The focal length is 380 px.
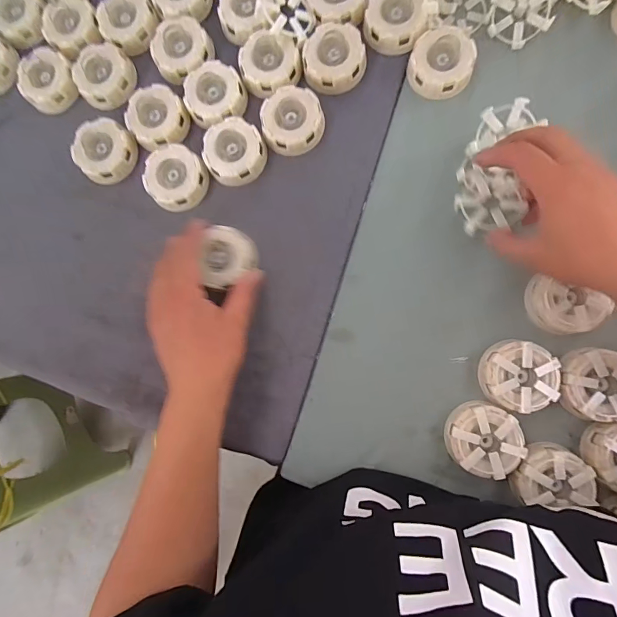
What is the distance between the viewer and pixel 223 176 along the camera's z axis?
37.3 cm

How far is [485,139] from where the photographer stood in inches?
14.05

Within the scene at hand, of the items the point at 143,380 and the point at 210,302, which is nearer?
the point at 210,302

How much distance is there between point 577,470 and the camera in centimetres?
31.8

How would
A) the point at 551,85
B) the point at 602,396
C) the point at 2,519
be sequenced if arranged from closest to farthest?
the point at 602,396 → the point at 551,85 → the point at 2,519

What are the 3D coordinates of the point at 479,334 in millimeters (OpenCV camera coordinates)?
(170, 26, 377)

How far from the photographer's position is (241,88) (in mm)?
386

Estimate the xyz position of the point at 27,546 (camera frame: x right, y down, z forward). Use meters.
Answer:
(-0.795, 0.673, 1.073)

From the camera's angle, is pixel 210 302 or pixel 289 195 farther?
pixel 289 195

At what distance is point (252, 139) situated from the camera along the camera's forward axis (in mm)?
373

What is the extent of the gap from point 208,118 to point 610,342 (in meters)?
0.43

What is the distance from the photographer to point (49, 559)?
42.42 inches

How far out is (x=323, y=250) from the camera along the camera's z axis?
380 millimetres

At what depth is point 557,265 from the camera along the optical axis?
289 mm

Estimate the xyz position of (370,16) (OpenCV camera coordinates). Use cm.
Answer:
(6.0, -28.4, 36.9)

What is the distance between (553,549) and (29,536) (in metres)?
1.34

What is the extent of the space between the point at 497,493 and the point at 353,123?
37.8cm

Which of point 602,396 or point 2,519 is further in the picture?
point 2,519

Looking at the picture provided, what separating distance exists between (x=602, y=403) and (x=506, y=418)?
0.08 meters

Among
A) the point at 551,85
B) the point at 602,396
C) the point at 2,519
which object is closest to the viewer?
the point at 602,396

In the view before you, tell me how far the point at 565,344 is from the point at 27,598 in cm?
153.8

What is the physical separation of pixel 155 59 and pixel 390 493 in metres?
0.48

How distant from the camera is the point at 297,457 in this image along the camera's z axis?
36.7 cm
